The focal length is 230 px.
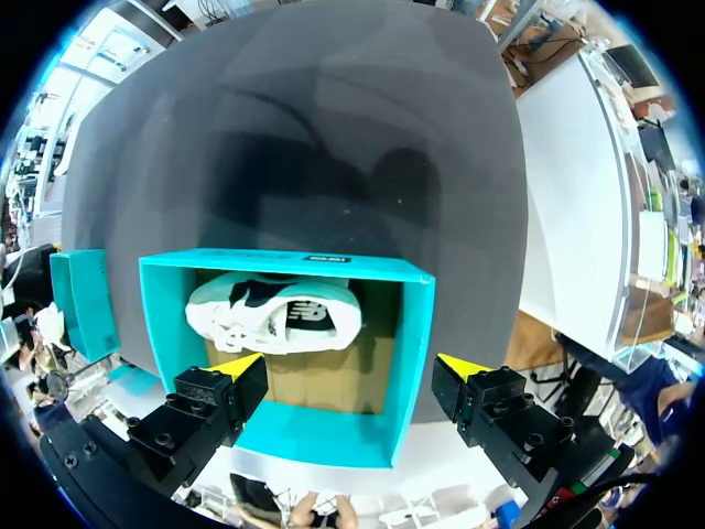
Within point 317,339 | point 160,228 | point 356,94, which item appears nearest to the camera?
point 317,339

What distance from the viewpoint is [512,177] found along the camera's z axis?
1.053 ft

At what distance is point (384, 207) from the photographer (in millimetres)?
339

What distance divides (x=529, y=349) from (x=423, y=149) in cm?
148.6

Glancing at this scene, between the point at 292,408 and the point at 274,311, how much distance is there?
0.248 meters

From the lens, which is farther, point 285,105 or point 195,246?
point 195,246

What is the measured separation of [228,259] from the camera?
243 mm

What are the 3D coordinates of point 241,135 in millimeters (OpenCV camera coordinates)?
(-192, -236, 327)

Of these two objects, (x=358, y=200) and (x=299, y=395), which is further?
(x=299, y=395)

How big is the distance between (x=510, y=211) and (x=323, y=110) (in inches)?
14.26

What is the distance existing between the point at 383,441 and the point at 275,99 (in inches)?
24.36

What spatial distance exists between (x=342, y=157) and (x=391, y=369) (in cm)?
35.1

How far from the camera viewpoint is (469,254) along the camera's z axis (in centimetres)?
34.4

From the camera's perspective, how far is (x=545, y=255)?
28.30 inches

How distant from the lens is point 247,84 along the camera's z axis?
309mm

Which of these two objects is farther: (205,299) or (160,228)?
(160,228)

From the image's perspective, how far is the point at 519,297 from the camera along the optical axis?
353 mm

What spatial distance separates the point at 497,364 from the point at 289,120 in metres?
0.593

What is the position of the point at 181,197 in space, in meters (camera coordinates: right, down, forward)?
(-0.327, -0.138, 0.346)

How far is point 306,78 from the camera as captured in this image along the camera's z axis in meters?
0.307

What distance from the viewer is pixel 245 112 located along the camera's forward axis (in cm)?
32.0

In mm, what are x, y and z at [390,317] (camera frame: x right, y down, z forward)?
(62, 76, 358)

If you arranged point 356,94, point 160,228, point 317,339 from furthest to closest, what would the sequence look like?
1. point 160,228
2. point 356,94
3. point 317,339
